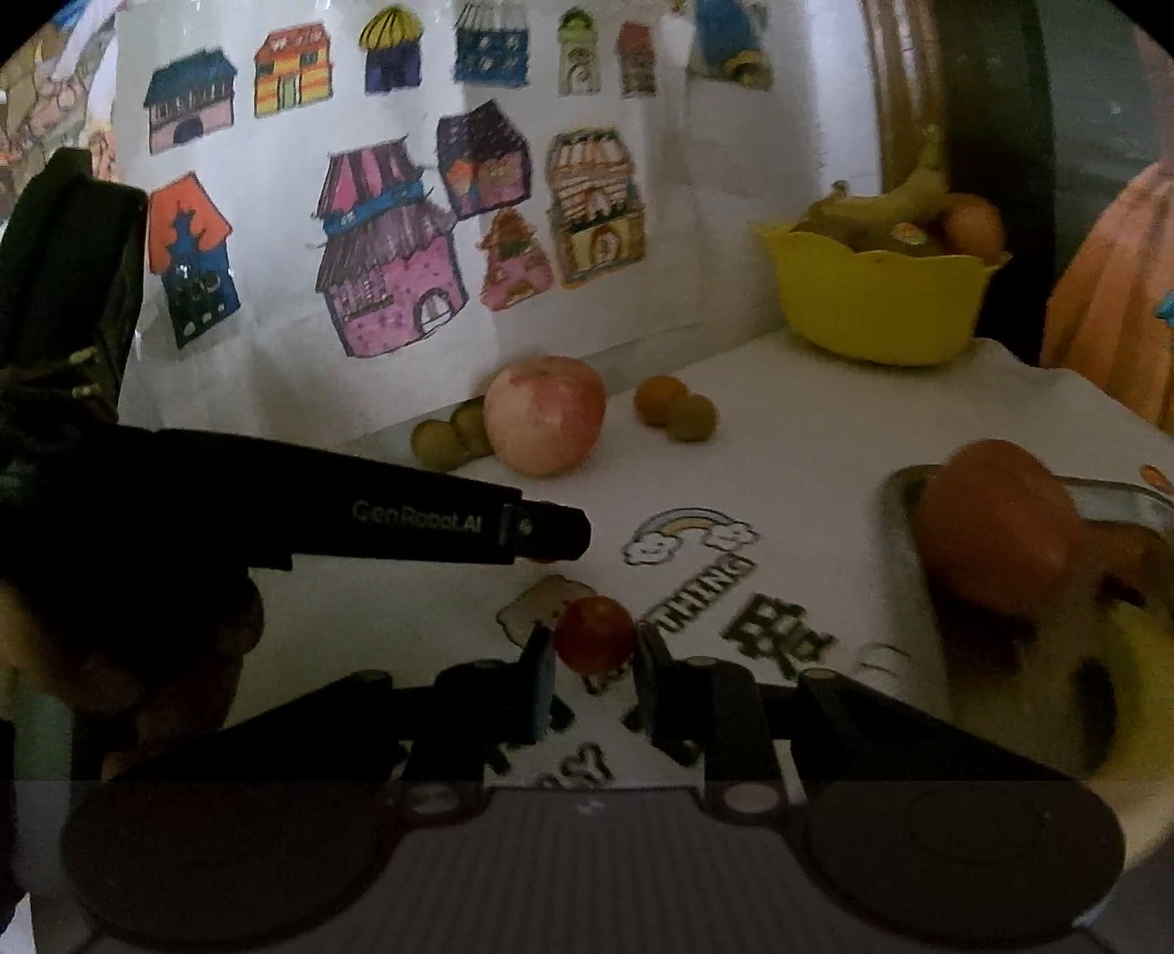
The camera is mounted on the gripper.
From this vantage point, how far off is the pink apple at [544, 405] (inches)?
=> 10.3 inches or so.
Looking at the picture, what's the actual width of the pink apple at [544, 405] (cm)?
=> Approximately 6.2 centimetres.
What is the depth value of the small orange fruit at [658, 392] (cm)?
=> 31.9 centimetres from the camera.
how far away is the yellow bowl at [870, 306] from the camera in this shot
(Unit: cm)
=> 32.9 centimetres from the camera.
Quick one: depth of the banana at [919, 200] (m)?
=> Looks like 0.294 metres.
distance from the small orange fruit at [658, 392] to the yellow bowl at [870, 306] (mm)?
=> 173 millimetres
